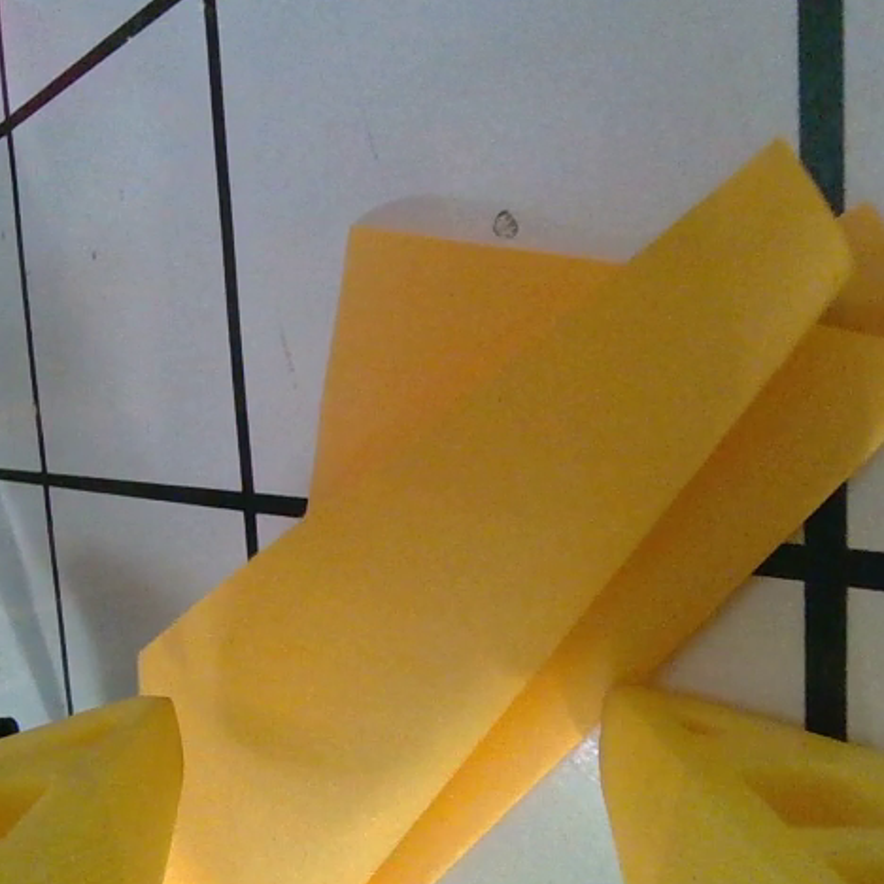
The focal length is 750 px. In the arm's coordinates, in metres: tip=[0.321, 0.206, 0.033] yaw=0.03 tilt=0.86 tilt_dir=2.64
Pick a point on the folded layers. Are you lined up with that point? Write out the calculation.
Folded layers: pixel (560, 543)
Spot straight below the gripper: (424, 713)
Error right in the picture ~ 0.018 m
Error up in the picture ~ 0.023 m
Picture right, in the arm's axes = (cos(yaw), sin(yaw)) = (cos(0.03), sin(0.03)) = (1.000, 0.030)
Picture up, in the arm's axes = (-sin(yaw), cos(yaw)) = (-0.030, 1.000)
Move = error right * picture right + error up * picture up = 0.018 * (1.000, 0.030) + 0.023 * (-0.030, 1.000) = (0.017, 0.024) m
Target = tip + move = (0.321, 0.206) + (0.017, 0.024) = (0.338, 0.230) m
Length of the move = sqrt(0.017**2 + 0.024**2) = 0.029 m
Lined up (within 0.02 m)? 0.029 >= 0.02, so no
